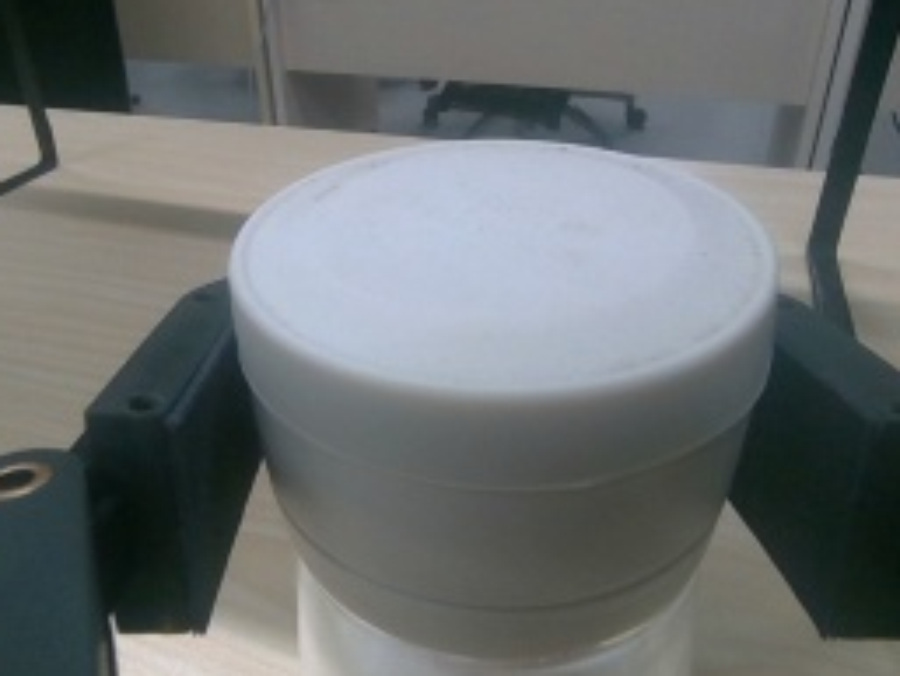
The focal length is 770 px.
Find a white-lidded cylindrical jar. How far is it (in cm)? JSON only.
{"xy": [502, 380], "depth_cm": 6.0}
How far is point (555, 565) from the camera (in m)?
0.067
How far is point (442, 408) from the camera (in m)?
0.060
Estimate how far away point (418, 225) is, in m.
0.081
